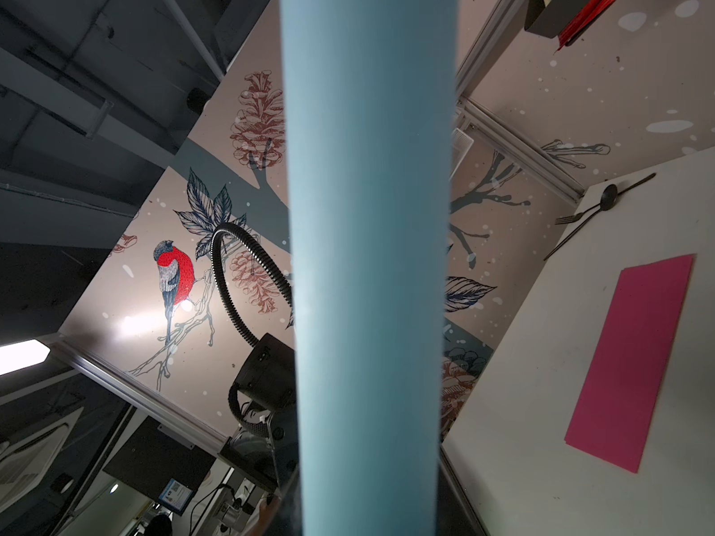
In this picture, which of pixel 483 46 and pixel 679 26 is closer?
pixel 679 26

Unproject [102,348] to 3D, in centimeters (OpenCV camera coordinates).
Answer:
(-63.6, 18.7, 76.6)

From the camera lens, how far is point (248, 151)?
78.7cm

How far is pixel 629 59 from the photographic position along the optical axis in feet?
1.643

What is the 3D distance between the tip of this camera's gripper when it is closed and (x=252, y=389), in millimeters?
215

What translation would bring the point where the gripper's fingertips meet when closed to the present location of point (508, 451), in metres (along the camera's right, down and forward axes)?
(0.264, 0.256, 0.442)

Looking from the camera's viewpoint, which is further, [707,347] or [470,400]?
[470,400]

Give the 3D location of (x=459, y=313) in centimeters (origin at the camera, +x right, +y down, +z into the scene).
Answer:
(27.8, 11.6, 81.6)

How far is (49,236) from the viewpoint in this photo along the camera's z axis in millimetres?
2239

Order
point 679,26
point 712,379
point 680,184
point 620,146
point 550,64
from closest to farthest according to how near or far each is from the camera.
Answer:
point 712,379 < point 679,26 < point 680,184 < point 550,64 < point 620,146

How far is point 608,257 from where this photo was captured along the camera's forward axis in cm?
56.7

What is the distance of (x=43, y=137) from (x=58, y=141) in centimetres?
10.5

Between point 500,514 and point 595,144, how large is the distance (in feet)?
2.400

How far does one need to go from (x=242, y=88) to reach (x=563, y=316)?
35.41 inches

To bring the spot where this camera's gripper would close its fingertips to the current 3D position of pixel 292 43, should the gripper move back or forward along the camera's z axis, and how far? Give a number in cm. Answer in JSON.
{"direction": "back", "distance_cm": 4.3}

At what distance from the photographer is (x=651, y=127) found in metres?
0.566

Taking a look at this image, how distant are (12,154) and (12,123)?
0.686ft

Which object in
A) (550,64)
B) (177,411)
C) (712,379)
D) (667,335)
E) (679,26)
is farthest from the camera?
(177,411)

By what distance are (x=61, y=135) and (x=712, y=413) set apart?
3.524 meters

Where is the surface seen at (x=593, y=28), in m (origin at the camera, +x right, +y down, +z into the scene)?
(0.399, -0.377, 0.495)

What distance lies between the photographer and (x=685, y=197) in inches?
19.19

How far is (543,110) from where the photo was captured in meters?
0.684

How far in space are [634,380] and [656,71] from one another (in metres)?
0.476

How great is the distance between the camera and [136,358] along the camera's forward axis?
773 mm

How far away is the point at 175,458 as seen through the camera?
0.856 metres

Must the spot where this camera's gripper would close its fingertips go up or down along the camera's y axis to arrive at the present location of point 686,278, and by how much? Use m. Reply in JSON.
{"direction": "up", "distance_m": 0.037}

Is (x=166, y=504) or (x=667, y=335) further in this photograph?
(x=166, y=504)
